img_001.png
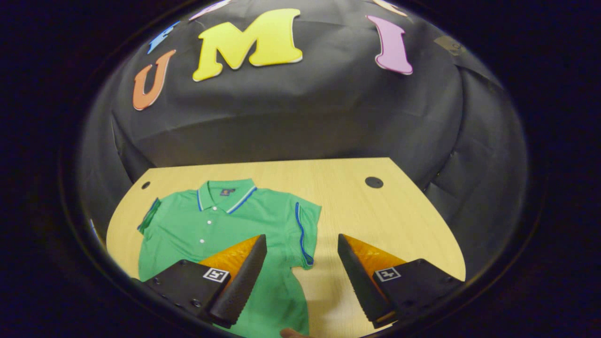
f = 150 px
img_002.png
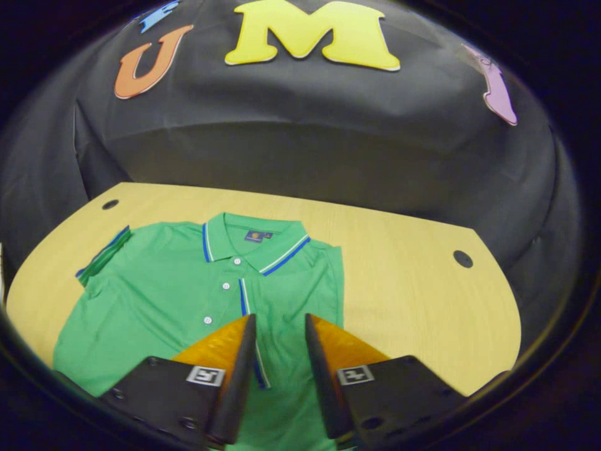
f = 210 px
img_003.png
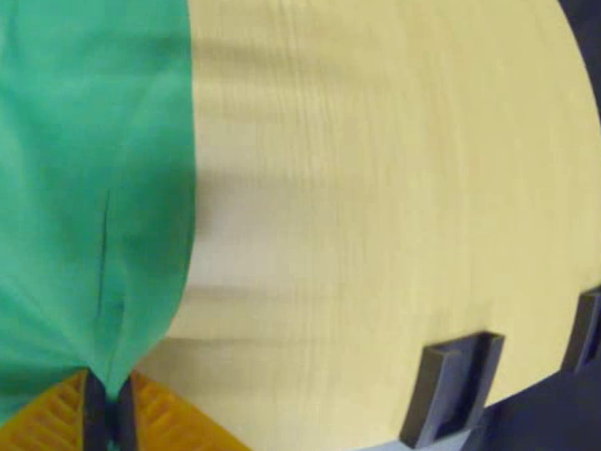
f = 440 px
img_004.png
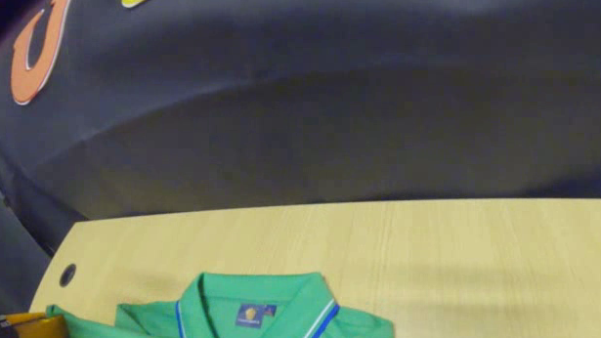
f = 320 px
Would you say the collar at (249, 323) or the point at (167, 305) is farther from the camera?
the point at (167, 305)
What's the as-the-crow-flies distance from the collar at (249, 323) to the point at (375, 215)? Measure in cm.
about 19.1 centimetres
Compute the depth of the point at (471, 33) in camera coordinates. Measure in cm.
about 20.1 centimetres
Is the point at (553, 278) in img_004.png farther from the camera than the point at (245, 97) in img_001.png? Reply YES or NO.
NO
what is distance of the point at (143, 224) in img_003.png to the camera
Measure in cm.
about 16.9 centimetres
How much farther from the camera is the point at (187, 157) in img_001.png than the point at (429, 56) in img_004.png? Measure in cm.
24.0 centimetres
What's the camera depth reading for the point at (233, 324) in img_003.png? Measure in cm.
about 19.5 centimetres
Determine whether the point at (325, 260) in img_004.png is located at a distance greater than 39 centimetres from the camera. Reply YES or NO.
NO
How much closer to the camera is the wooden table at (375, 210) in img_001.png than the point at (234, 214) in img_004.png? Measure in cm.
11.3 centimetres
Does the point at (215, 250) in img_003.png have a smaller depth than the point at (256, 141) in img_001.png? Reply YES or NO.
YES
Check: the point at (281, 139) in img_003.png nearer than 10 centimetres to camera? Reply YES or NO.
NO
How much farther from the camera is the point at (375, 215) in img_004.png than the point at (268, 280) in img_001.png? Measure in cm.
17.1 centimetres
